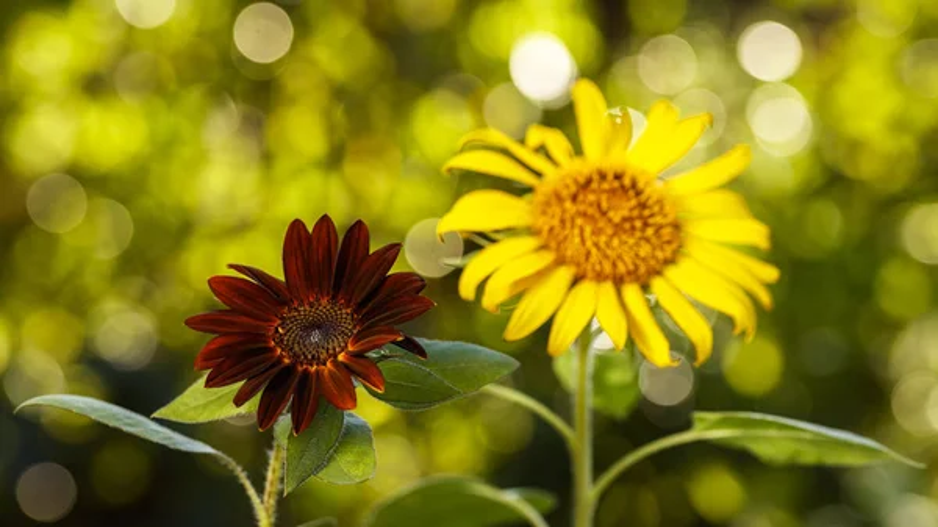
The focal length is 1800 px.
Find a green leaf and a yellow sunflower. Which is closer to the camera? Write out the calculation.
Green leaf: pixel (132, 426), depth ≈ 51.1 cm
Yellow sunflower: pixel (610, 230), depth ≈ 56.5 cm
Comparison: 51.1 < 56.5
Closer to the camera: green leaf
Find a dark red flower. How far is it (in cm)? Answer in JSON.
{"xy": [308, 322], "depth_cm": 49.9}
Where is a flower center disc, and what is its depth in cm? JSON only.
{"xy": [607, 224], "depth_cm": 56.6}
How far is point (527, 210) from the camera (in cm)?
56.9
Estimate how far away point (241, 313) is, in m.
0.491
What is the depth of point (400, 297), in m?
0.493
